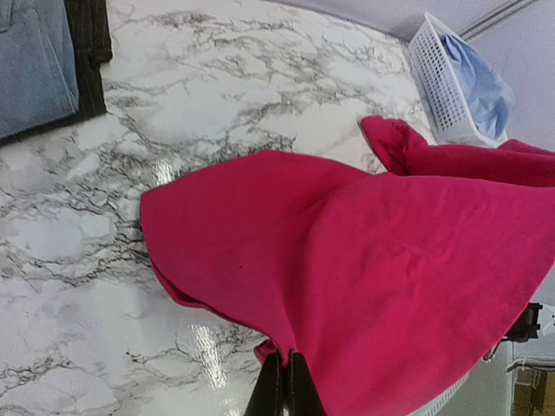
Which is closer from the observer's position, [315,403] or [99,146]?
[315,403]

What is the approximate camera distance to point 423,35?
0.554m

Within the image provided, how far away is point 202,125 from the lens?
326 millimetres

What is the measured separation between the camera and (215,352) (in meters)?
0.283

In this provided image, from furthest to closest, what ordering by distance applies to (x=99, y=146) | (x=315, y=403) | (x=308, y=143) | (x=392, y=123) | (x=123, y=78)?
(x=392, y=123) → (x=308, y=143) → (x=123, y=78) → (x=99, y=146) → (x=315, y=403)

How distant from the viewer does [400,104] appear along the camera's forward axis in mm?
536

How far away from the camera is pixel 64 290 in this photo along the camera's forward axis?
22.2cm

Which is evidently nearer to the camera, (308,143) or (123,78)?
(123,78)

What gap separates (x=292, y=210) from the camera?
0.314 m

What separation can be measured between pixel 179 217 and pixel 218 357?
154mm

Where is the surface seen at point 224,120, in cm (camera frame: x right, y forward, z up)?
(-7.2, 34.1, 11.5)

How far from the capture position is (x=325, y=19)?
1.600 ft

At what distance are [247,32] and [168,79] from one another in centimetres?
15.9

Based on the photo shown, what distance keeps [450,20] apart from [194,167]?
2.510ft

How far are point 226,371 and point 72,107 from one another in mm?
316

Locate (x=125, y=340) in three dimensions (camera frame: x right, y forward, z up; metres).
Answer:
(-0.155, 0.242, -0.124)

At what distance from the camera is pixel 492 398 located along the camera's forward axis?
564 millimetres

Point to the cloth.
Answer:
(363, 261)
